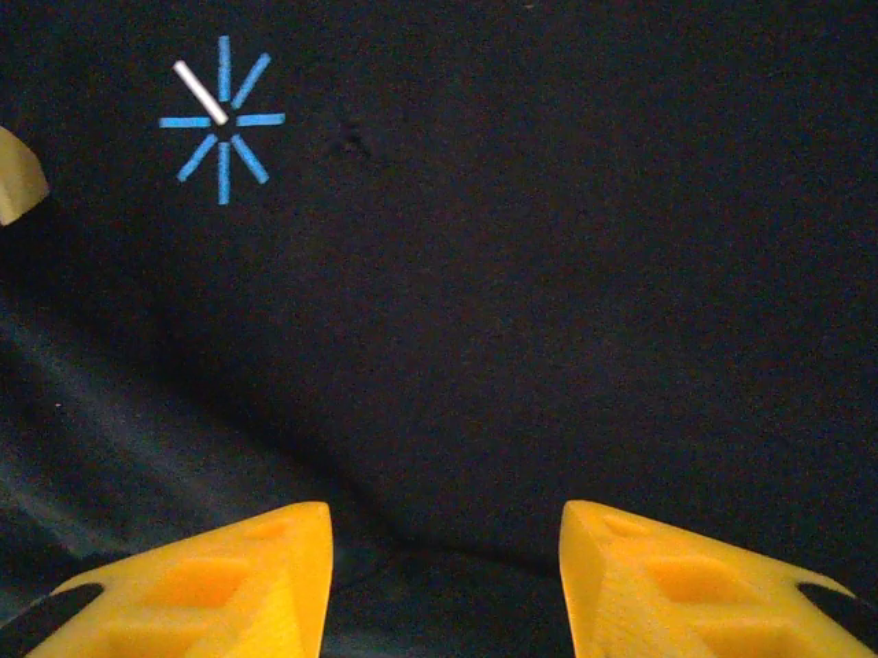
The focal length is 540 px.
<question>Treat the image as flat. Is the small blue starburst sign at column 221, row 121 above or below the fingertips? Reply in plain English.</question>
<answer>In the image, the small blue starburst sign at column 221, row 121 is above the fingertips.</answer>
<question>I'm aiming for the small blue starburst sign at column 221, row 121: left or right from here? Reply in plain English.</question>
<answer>Left.</answer>
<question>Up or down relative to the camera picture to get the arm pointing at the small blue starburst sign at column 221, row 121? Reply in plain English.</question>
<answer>Go up to aim at the small blue starburst sign at column 221, row 121.</answer>
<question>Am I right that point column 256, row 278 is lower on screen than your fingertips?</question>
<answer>No.</answer>
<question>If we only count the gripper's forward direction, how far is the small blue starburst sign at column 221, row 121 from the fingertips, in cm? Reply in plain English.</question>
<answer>That'd be 12.2 cm.</answer>
